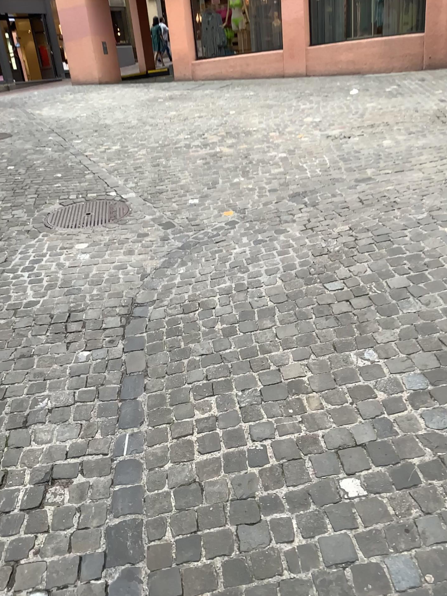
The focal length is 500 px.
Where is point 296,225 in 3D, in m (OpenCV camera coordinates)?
(0.52, -0.52, 3.56)

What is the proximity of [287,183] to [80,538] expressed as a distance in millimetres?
3536

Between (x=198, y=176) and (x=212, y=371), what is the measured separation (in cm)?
306

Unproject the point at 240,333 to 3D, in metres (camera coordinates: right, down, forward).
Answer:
(0.09, 0.18, 2.52)

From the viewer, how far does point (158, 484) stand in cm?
181

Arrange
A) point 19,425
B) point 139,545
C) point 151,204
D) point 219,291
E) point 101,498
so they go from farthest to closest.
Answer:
point 151,204 → point 219,291 → point 19,425 → point 101,498 → point 139,545

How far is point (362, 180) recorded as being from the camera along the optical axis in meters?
4.30

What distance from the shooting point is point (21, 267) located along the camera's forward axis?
3454 millimetres

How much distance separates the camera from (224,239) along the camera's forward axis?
11.6ft

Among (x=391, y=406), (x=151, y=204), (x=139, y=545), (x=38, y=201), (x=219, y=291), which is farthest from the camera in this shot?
(x=38, y=201)

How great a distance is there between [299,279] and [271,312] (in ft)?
1.13

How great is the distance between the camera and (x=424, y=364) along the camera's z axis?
2.09 meters

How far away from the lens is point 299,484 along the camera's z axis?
1.71m

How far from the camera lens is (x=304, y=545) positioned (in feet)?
4.98

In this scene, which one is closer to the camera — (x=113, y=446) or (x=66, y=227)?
(x=113, y=446)

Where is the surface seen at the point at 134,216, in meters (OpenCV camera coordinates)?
(-0.74, -0.69, 4.19)

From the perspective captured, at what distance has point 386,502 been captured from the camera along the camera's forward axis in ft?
5.23

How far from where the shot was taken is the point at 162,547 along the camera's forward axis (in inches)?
62.5

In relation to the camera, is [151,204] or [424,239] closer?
[424,239]

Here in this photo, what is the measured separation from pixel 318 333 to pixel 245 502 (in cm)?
96

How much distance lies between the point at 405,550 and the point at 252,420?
723 millimetres

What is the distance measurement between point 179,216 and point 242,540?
2.92 metres

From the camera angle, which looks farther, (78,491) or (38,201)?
(38,201)
